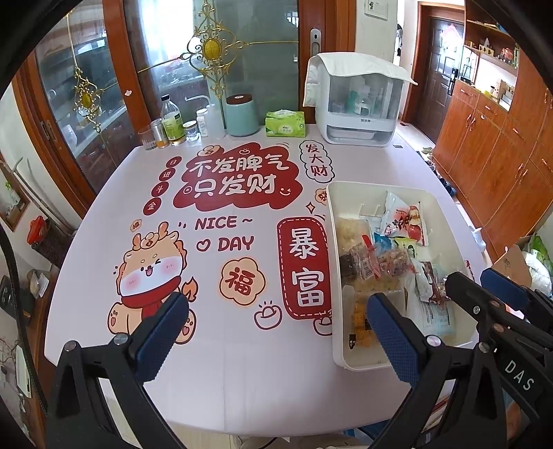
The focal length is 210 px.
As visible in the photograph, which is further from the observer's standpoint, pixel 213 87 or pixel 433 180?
pixel 213 87

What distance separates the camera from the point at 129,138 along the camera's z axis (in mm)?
1487

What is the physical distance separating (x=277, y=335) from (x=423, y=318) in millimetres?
220

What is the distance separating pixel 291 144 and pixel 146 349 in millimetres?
642

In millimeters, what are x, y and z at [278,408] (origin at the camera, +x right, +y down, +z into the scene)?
(4, 245, 225)

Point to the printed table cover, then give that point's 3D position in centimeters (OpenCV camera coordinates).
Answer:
[242,363], at (-4.8, 19.0, 26.8)

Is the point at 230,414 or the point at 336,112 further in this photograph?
the point at 336,112

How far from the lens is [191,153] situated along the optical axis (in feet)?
2.016

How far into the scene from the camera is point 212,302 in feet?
1.079

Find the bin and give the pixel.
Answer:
[333,245]

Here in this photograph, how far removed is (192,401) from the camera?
227 millimetres

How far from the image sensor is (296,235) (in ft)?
1.322

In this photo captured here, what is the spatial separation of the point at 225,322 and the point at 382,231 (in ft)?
1.032

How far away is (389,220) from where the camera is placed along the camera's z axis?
0.351 metres

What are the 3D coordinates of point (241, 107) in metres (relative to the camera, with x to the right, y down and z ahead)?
(-0.105, -0.396, 0.572)

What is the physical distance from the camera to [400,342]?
0.068 m

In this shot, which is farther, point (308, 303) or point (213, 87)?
point (213, 87)

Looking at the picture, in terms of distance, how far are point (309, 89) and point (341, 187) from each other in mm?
424

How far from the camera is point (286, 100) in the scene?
66.9 cm
